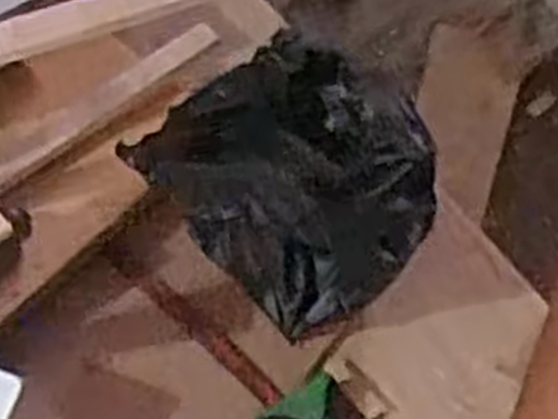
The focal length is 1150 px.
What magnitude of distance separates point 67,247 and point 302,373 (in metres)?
0.159

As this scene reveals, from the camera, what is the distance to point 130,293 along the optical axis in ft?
2.295

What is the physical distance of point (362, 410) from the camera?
673 mm

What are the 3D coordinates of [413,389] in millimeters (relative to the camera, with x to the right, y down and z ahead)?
(80, 107, 685)

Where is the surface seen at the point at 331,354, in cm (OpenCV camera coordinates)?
(3.1, 8.7, 68.7)

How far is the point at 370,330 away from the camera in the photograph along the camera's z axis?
0.693 metres

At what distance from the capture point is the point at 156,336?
2.262ft

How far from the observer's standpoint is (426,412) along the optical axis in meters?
0.680

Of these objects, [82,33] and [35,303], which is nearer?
[82,33]

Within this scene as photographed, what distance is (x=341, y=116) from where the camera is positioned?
2.178 feet

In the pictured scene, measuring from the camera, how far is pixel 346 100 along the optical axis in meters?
0.663

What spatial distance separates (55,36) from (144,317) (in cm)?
19.8

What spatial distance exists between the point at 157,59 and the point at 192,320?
0.549 feet

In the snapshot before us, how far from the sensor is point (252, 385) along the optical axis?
2.223 ft

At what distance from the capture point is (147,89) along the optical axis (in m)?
0.727

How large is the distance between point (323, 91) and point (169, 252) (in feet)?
0.465

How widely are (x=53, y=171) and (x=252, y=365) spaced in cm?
17.0

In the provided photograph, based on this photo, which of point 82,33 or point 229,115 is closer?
point 82,33

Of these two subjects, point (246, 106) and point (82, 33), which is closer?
point (82, 33)

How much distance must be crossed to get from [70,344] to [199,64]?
0.653ft

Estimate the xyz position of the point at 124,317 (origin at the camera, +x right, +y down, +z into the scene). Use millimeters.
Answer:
(-94, 65, 693)
